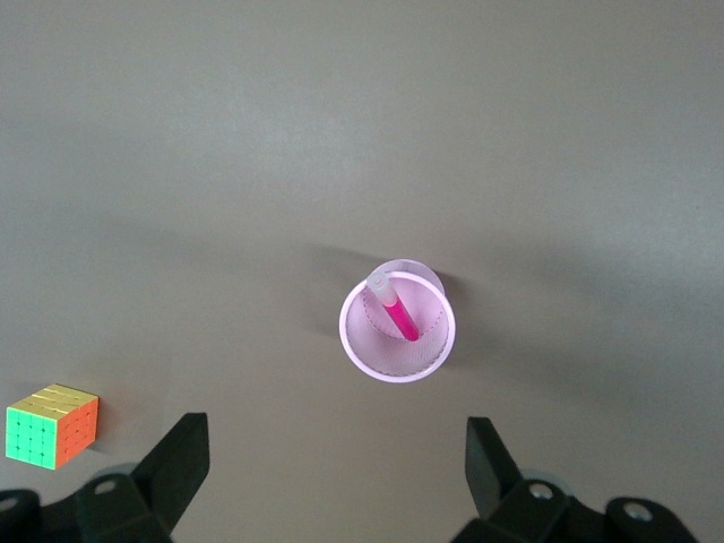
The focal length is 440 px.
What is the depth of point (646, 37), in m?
0.365
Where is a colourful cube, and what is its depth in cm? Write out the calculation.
Pixel: (53, 425)
Endpoints: (40, 466), (60, 386)
Apparent size = √((60 - 40)² + (466 - 386)²) = 82 px
True size ≈ 8.6 cm
Distance from the camera = focal length × true size / apparent size = 440 × 8.6 / 82 = 46.1 cm
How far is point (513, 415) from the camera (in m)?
0.442
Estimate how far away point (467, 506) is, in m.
0.467
